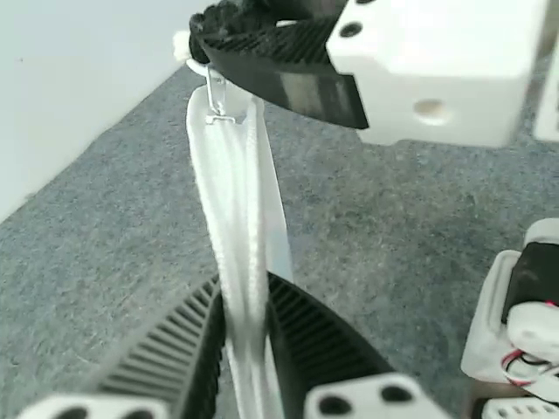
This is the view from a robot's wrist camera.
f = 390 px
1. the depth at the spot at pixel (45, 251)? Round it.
about 39 centimeters
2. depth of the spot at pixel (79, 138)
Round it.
about 47 centimeters
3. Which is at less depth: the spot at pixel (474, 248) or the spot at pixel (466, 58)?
the spot at pixel (466, 58)
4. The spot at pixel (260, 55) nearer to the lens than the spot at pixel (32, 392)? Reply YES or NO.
YES
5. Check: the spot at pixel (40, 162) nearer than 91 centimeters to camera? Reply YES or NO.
YES
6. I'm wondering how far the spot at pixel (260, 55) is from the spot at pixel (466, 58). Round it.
about 6 centimeters
